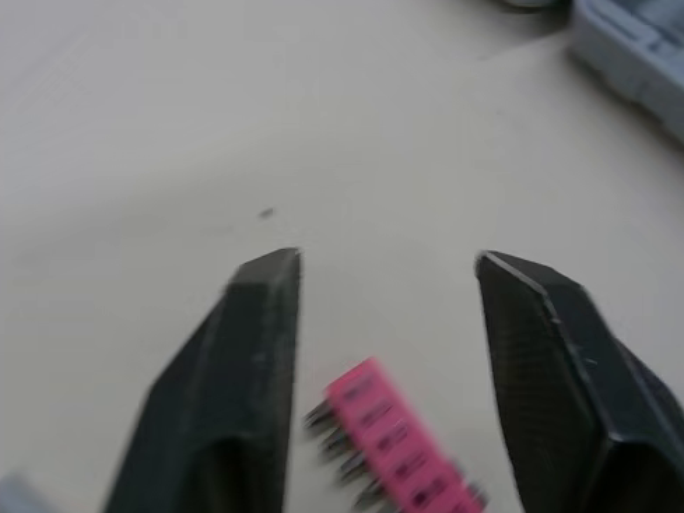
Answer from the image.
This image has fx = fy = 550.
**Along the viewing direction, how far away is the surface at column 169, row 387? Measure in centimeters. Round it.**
7 cm

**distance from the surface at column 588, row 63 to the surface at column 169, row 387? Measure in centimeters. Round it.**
21 cm

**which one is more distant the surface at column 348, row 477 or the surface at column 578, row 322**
the surface at column 348, row 477

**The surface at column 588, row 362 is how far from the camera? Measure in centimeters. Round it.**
6 cm

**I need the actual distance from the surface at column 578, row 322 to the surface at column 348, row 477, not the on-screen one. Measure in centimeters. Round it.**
10 cm

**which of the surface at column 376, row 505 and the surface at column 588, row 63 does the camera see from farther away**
the surface at column 588, row 63

